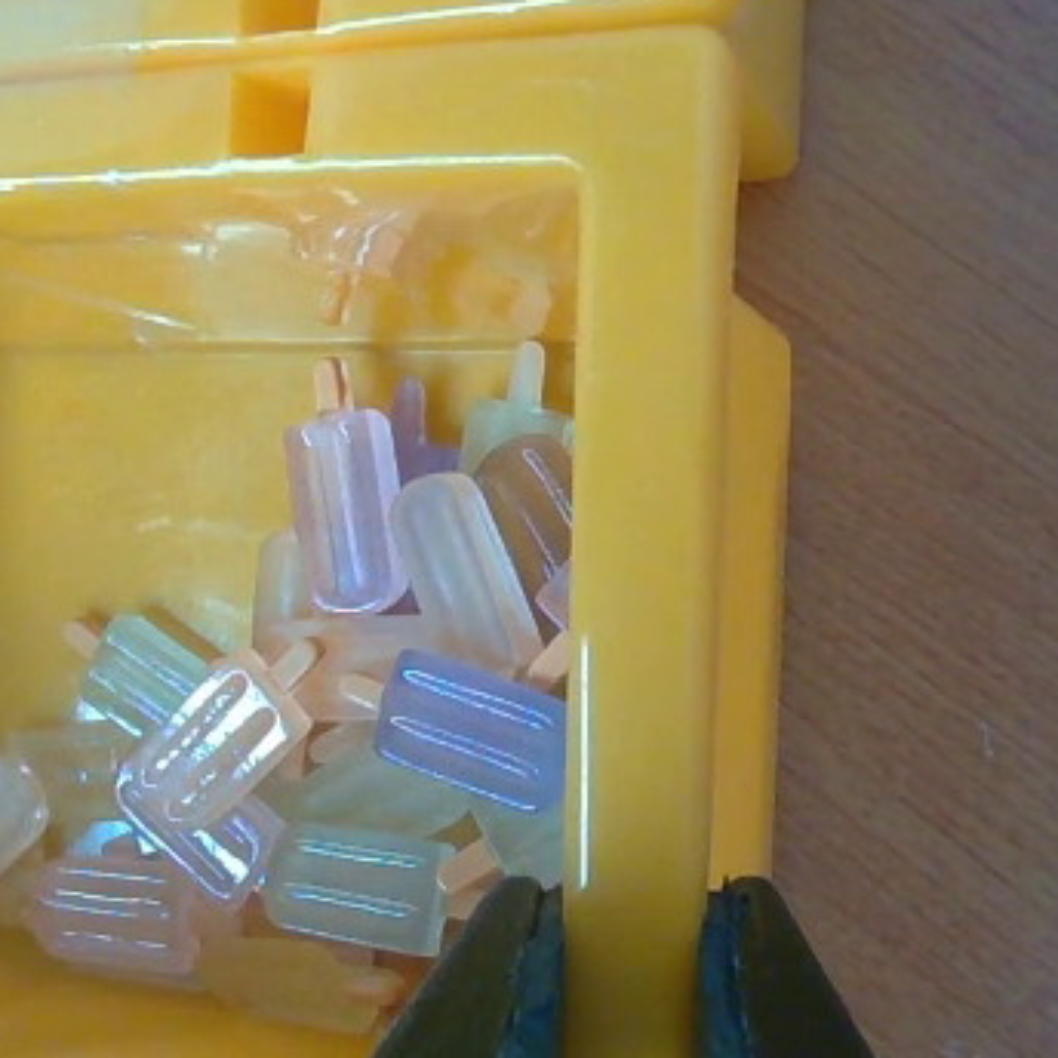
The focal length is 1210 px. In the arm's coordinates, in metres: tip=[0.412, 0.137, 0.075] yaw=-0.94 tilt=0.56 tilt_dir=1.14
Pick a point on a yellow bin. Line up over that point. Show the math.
Yellow bin: at (656, 401)
Spot straight below the gripper: (639, 947)
Offset right in the picture ≈ 0.006 m
Offset up in the picture ≈ 0.041 m
Picture right, in the arm's axes = (cos(yaw), sin(yaw)) = (cos(-0.94), sin(-0.94)) = (0.590, -0.808)
Picture up, in the arm's axes = (-sin(yaw), cos(yaw)) = (0.808, 0.590)
Move = offset right × picture right + offset up × picture up = 0.006 × (0.590, -0.808) + 0.041 × (0.808, 0.590) = (0.037, 0.019) m
Goal = tip + move = (0.412, 0.137) + (0.037, 0.019) = (0.449, 0.156) m
Length of the move = √(0.037² + 0.019²) = 0.042 m
Lined up before moving (within 0.02 m)? 0.042 ≥ 0.02, so no
